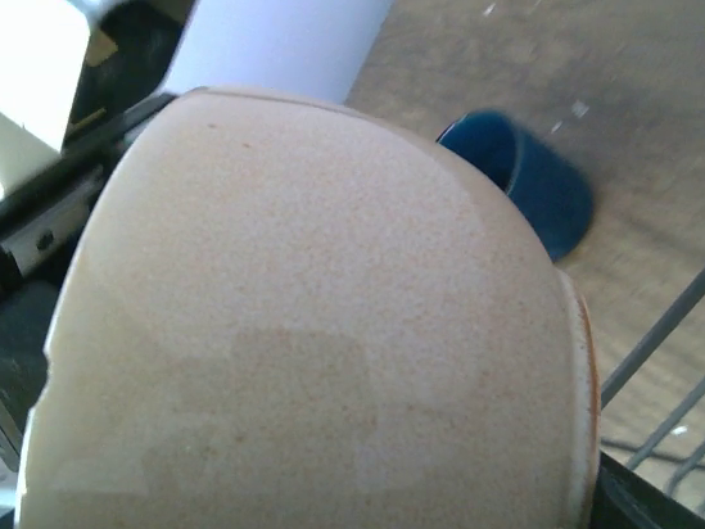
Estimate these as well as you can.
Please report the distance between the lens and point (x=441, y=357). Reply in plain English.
The camera sees point (x=441, y=357) at a depth of 0.061 metres.
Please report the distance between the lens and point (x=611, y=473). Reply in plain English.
The camera sees point (x=611, y=473) at a depth of 0.067 metres.
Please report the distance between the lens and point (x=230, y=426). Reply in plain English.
The camera sees point (x=230, y=426) at a depth of 0.054 metres.
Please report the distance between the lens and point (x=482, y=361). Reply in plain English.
The camera sees point (x=482, y=361) at a depth of 0.062 metres.
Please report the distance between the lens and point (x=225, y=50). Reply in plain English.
The camera sees point (x=225, y=50) at a depth of 0.662 metres.
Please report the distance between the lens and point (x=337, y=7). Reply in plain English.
The camera sees point (x=337, y=7) at a depth of 0.696 metres.
